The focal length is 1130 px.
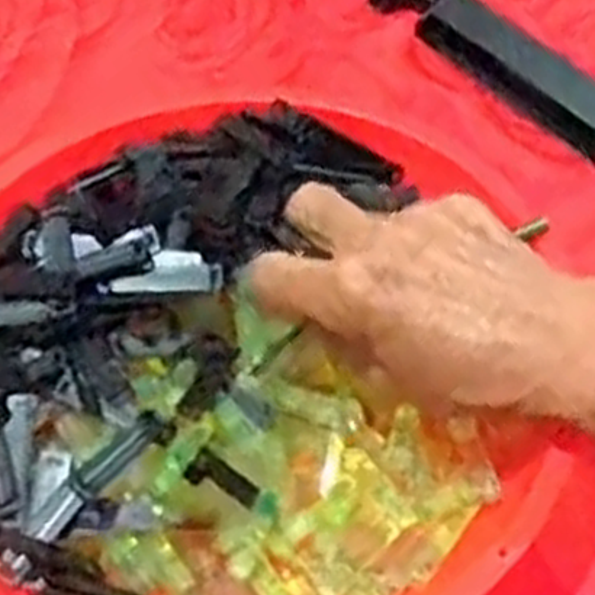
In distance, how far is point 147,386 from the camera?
1.421ft

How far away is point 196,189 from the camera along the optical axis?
0.452 m

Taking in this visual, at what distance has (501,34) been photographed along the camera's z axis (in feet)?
1.913

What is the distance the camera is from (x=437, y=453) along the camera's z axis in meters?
0.432

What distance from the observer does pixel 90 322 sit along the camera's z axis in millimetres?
430

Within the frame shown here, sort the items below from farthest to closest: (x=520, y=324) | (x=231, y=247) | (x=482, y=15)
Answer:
(x=482, y=15) > (x=231, y=247) > (x=520, y=324)

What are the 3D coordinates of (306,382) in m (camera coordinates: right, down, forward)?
(0.004, 0.034, 0.452)

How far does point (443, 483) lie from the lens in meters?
0.419

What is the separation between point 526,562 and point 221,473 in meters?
0.121

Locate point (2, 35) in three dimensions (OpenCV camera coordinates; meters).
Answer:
(-0.159, -0.142, 0.622)

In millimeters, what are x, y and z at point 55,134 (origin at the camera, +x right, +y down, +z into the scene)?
(-120, -82, 576)

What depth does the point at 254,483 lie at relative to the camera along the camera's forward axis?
0.434 metres

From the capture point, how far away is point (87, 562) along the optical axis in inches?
15.70

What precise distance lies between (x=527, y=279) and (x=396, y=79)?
0.778 ft

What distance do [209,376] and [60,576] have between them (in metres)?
0.093

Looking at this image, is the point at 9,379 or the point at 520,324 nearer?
the point at 520,324

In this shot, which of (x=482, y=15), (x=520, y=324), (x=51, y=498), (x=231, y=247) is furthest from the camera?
(x=482, y=15)

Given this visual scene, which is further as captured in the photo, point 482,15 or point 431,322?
point 482,15

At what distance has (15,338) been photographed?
1.397ft

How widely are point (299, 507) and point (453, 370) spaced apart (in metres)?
0.100

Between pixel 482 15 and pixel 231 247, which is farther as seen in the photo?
pixel 482 15

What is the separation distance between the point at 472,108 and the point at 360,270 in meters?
0.228

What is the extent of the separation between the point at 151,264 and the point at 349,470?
11.0cm
